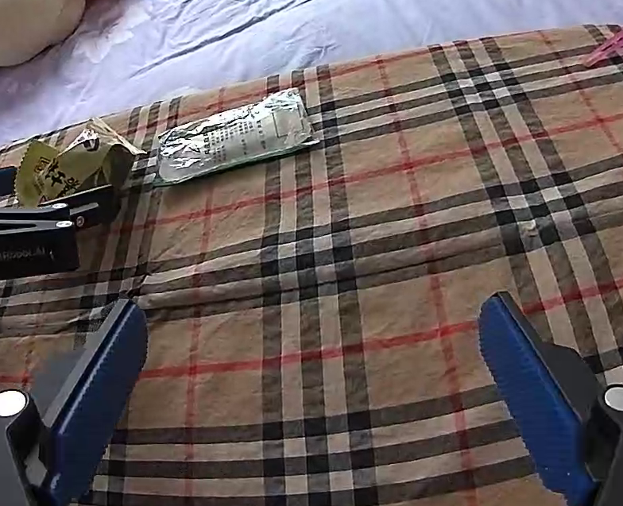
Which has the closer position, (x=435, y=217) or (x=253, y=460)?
(x=253, y=460)

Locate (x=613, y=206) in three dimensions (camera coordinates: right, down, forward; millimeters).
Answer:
(129, -15, 181)

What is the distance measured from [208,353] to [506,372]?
132 millimetres

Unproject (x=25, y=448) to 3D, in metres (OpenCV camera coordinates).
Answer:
(-0.049, 0.036, 0.070)

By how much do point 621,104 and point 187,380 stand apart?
0.807ft

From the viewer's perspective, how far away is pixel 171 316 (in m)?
0.216

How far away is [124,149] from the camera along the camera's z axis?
0.842 feet

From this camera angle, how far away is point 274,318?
202 millimetres

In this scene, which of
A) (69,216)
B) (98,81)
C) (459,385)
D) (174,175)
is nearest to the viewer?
(459,385)

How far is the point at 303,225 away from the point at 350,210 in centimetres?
2.2

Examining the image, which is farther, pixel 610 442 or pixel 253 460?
pixel 253 460

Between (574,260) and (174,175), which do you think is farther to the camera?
(174,175)

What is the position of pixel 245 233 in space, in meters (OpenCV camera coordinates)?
(-0.031, -0.009, 0.231)

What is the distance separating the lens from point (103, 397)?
0.093 meters

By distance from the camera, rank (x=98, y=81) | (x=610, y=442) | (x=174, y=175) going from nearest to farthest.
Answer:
(x=610, y=442), (x=174, y=175), (x=98, y=81)

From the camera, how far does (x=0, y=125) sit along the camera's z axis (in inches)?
32.29

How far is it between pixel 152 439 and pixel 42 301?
112mm

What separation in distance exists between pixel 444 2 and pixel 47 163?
634mm

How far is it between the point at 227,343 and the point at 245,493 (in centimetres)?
6.4

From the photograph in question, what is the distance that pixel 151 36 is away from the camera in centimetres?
82.5

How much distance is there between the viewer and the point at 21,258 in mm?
170

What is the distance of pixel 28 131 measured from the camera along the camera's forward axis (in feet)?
2.548

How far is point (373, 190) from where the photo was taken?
0.734 feet
